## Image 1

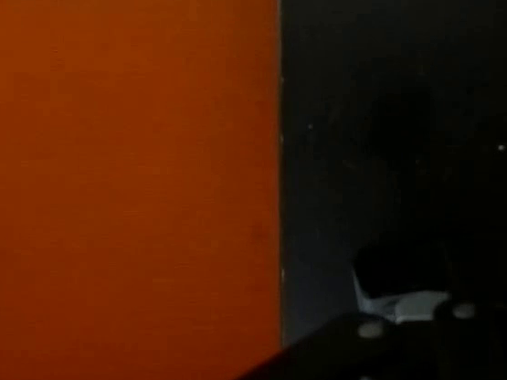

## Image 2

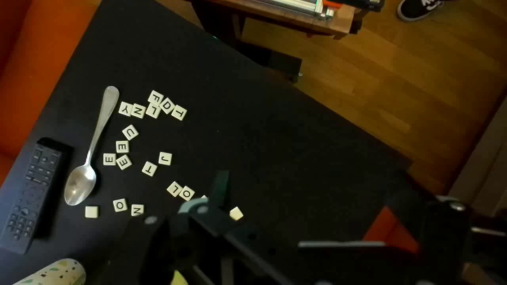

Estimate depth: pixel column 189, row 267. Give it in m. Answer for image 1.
0.639
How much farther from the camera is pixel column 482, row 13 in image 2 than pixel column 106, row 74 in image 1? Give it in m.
0.704
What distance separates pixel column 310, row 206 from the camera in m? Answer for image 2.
0.475
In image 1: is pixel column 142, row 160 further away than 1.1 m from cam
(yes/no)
No.
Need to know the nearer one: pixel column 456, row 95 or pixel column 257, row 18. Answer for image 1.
pixel column 456, row 95
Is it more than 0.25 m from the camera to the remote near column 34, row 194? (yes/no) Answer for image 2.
Yes.
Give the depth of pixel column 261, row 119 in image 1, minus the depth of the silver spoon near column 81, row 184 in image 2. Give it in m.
0.150
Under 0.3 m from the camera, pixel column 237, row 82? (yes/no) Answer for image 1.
No.
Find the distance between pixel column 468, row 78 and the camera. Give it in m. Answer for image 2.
1.357
